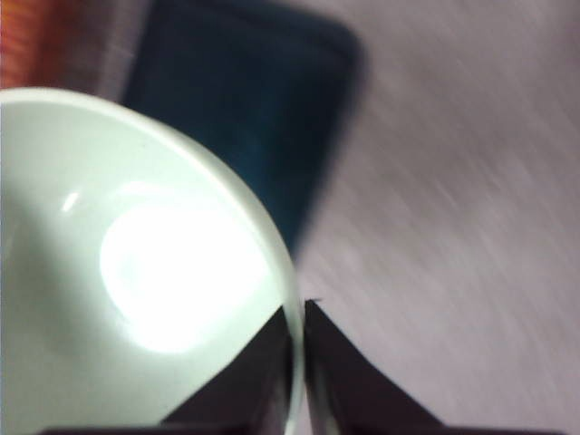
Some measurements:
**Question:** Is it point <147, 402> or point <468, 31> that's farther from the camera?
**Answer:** Of point <147, 402> and point <468, 31>, the more remote from the camera is point <468, 31>.

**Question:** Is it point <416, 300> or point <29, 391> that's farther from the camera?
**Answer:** Of point <416, 300> and point <29, 391>, the more remote from the camera is point <416, 300>.

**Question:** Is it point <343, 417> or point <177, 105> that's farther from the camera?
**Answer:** Of point <343, 417> and point <177, 105>, the more remote from the camera is point <177, 105>.

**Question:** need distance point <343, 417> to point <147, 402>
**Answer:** The distance of point <343, 417> from point <147, 402> is about 11 centimeters.

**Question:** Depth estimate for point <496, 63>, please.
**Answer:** Looking through the camera, point <496, 63> is about 24 centimeters away.

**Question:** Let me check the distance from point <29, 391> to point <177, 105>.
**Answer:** Point <177, 105> lies at a distance from point <29, 391> of about 20 centimeters.

